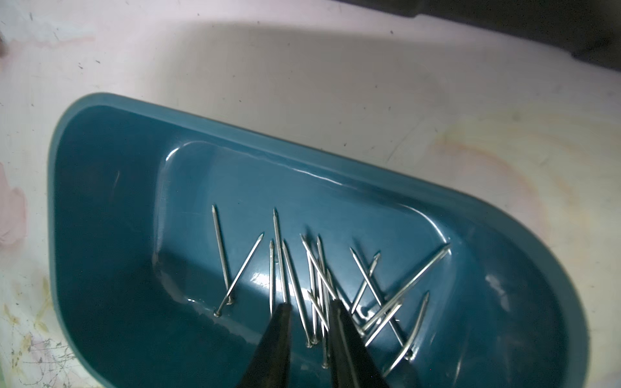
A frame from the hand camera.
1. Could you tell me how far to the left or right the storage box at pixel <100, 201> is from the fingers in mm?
139 to the left
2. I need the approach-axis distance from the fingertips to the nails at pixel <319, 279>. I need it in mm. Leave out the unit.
46
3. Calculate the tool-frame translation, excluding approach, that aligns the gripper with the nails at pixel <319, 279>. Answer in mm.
7 to the right / 31 down
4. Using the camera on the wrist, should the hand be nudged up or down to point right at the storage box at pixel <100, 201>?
up
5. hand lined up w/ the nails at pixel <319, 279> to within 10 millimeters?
nope
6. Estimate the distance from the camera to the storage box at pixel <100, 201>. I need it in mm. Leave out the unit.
145
